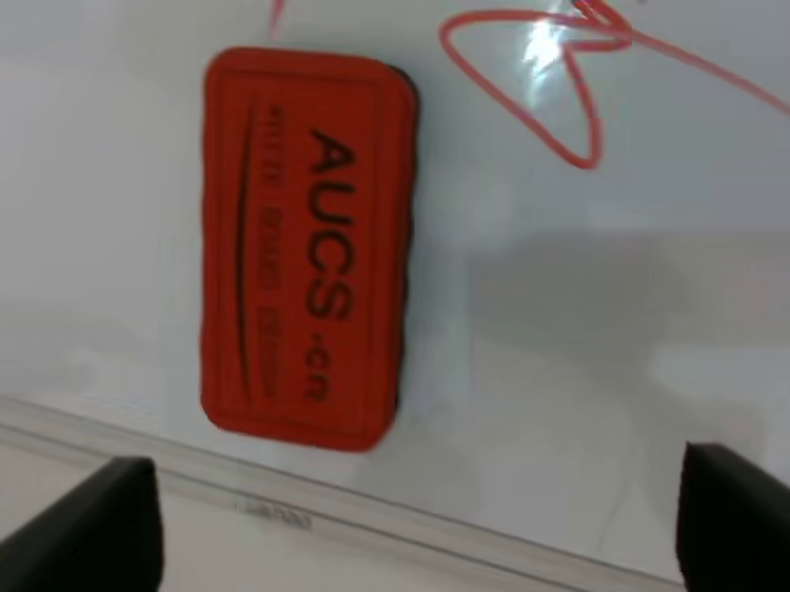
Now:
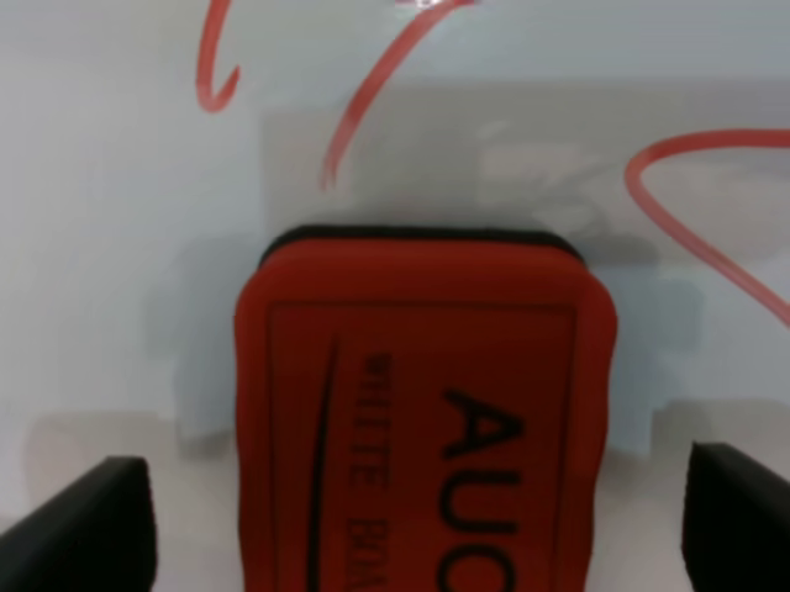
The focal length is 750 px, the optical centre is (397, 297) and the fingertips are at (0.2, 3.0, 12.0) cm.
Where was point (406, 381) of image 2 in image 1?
[291, 122]
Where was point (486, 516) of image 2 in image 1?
[336, 212]
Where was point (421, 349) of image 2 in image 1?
[298, 103]
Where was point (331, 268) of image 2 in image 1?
[249, 52]
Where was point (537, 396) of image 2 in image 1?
[361, 138]
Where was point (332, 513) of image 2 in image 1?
[250, 202]
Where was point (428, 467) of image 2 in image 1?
[302, 177]
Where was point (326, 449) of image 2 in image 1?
[247, 161]
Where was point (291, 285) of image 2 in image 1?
[227, 60]
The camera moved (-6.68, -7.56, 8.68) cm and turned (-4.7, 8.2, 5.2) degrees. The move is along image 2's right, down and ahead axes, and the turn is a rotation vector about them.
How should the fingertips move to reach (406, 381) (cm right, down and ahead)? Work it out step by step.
Same point in image 1: (291, 122)
Lens distortion: small
Corrected for the turn = (291, 122) rotated by (4.7, -8.2, -5.2) degrees = (155, 65)
Disparity in y = 65 − 381 = -316 px
Pixels from centre = 65 − 297 = -232 px
Depth = (focal length × move down − pixels from centre × move ahead) ÷ disparity = (750 × (-7.56) − (-232) × 8.68) ÷ (-316) = (-5670 − (-2013.76)) ÷ (-316) = -3656.24 ÷ (-316) = 11.6 cm
Right of the camera = (x − centre x) × depth ÷ focal length = (406 − 397) × 11.6 ÷ 750 = 0.1 cm
Down from the camera = (y − centre y) × depth ÷ focal length = (381 − 297) × 11.6 ÷ 750 = 1.3 cm
Offset = (right, down, depth) − fingertips = (0.1, 1.3, 11.6) − (0.2, 3.0, 12.0) = (-0.1, -1.7, -0.4) cm
Between the fingers? maybe
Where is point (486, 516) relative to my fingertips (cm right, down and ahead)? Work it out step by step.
Same point in image 1: (336, 212)
Lens distortion: small
Corrected for the turn = (336, 212) rotated by (4.7, -8.2, -5.2) degrees = (214, 157)
Disparity in y = 157 − 516 = -359 px
Pixels from centre = 157 − 297 = -140 px
Depth = (focal length × move down − pixels from centre × move ahead) ÷ disparity = (750 × (-7.56) − (-140) × 8.68) ÷ (-359) = (-5670 − (-1215.2)) ÷ (-359) = -4454.8 ÷ (-359) = 12.4 cm
Right of the camera = (x − centre x) × depth ÷ focal length = (486 − 397) × 12.4 ÷ 750 = 1.5 cm
Down from the camera = (y − centre y) × depth ÷ focal length = (516 − 297) × 12.4 ÷ 750 = 3.6 cm
Offset = (right, down, depth) − fingertips = (1.5, 3.6, 12.4) − (0.2, 3.0, 12.0) = (1.3, 0.6, 0.4) cm
Between the fingers? yes
